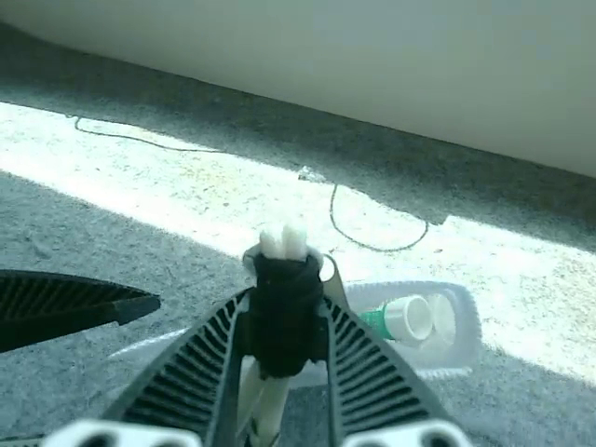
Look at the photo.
**Question:** Given pixel (185, 372) and pixel (413, 231), return the one closer to the camera. Tell me briefly.
**Answer:** From the camera's viewpoint, the closer of pixel (185, 372) and pixel (413, 231) is pixel (185, 372).

**Question:** Who is nearer to the camera, pixel (289, 415) or pixel (114, 114)? Tell me briefly.
**Answer:** Of pixel (289, 415) and pixel (114, 114), the one in front from the camera's view is pixel (289, 415).

**Question:** Give me the depth of pixel (388, 289). Use m. Tell me briefly.
**Answer:** The distance from the camera to pixel (388, 289) is 0.320m.

**Question:** Need to know if pixel (299, 212) is further from the camera than pixel (308, 102). Answer yes or no.
**Answer:** no

**Question:** How far are pixel (289, 415) and pixel (388, 289) from each other? Use m. Tell me briefly.
**Answer:** As the crow flies, pixel (289, 415) to pixel (388, 289) is 0.117m.

